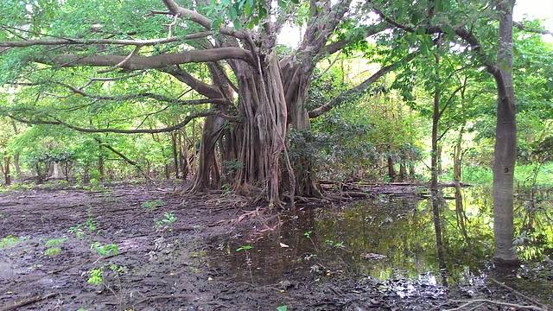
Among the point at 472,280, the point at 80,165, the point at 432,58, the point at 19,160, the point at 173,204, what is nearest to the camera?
the point at 472,280

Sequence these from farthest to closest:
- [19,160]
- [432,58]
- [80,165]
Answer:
[19,160]
[80,165]
[432,58]

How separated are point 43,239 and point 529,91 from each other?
909cm

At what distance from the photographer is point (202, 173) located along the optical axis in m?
10.7

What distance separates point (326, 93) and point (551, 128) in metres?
6.26

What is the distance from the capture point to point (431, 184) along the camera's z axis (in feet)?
32.9

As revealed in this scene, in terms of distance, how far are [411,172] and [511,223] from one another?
10.2 meters

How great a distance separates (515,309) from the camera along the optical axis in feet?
9.51

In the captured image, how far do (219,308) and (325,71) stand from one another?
862 centimetres

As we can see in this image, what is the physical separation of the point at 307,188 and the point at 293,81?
7.98 feet

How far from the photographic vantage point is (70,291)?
11.8 ft

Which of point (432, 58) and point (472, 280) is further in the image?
point (432, 58)

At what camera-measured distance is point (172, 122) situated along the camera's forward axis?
1454 centimetres

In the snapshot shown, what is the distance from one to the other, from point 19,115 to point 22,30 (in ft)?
17.6

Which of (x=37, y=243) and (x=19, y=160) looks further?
(x=19, y=160)

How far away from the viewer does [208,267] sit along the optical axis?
14.2 feet

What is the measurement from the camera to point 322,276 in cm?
387

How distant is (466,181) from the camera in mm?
13125

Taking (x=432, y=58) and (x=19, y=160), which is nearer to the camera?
(x=432, y=58)

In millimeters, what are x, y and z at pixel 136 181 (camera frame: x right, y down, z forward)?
(-5969, 1127, 17109)

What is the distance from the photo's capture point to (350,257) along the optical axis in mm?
4555

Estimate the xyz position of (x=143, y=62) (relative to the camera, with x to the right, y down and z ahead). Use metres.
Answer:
(-1.84, -1.28, 5.51)

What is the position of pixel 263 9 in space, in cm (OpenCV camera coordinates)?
(-8, -90, 248)
